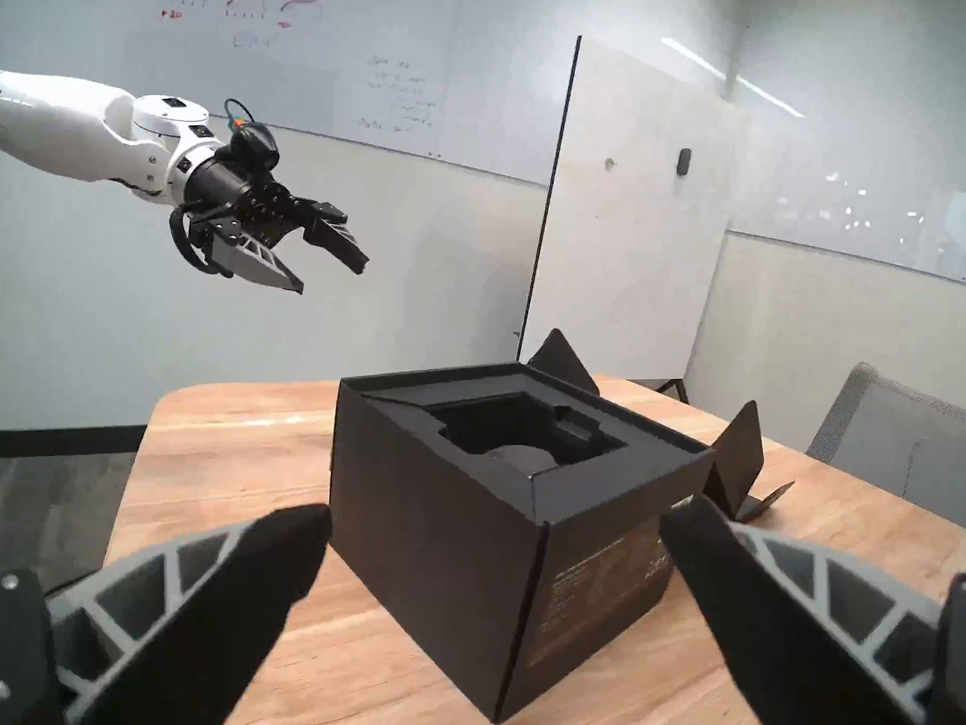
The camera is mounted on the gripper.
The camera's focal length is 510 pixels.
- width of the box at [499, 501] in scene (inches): 11
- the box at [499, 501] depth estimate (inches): 11
